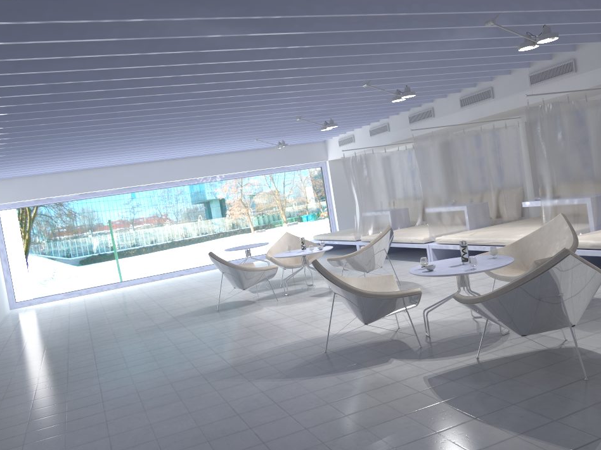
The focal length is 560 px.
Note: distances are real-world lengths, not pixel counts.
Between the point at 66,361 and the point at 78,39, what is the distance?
347 centimetres

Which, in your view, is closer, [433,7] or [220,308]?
[433,7]

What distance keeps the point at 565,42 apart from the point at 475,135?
255cm

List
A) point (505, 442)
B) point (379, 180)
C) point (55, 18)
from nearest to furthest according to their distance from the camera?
point (505, 442)
point (55, 18)
point (379, 180)

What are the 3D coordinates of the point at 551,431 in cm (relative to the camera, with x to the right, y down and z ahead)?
(118, 97, 263)

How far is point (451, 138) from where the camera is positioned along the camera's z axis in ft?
27.2

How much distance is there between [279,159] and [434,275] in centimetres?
872

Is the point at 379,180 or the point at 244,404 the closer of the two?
the point at 244,404

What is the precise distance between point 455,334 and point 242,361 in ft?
5.72

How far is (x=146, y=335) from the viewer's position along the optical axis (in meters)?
6.34

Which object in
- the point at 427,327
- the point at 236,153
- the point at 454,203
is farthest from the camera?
the point at 236,153

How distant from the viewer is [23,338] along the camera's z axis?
24.1ft

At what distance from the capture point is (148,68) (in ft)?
15.4

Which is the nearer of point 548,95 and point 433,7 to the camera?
point 433,7

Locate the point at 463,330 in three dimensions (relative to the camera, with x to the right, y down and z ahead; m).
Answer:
(1.32, 0.86, 4.55)

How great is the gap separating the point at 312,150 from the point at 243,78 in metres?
7.58

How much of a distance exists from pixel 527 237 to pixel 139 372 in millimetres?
3753

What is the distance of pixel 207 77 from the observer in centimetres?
525

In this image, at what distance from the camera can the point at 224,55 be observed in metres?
4.60

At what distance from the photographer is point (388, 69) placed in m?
5.98

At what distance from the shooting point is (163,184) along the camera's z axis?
38.7 ft

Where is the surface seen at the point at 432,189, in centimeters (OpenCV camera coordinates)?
(191, -52, 816)

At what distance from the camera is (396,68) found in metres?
6.02
